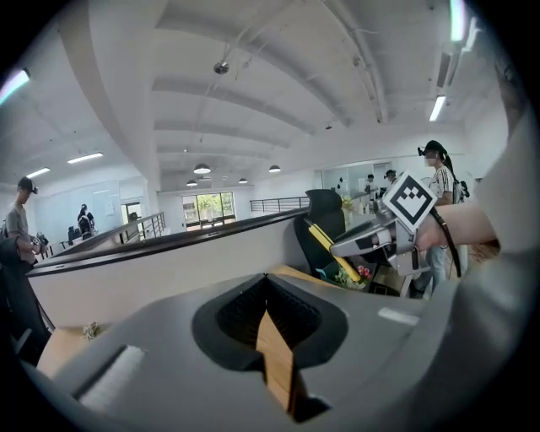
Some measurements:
dist the spot at pixel <310, 148> to the spot at pixel <317, 103> (m) ... 2.47
the spot at pixel <317, 103> range from camera (m) ... 2.96
lens-to-spot at pixel <364, 124> distance (m) ... 3.59
distant one of the spot at pixel <329, 141>, the spot at pixel <215, 107> ... spot at pixel <329, 141>
